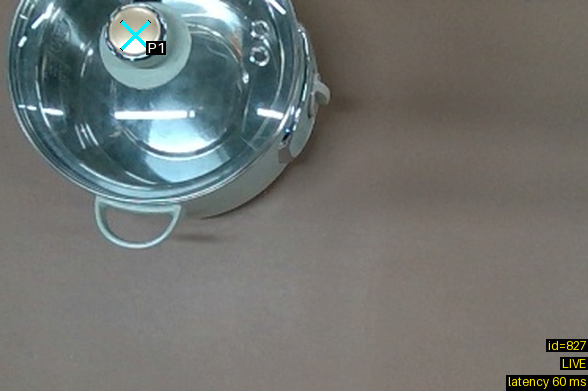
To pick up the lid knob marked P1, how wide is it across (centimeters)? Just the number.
3.9
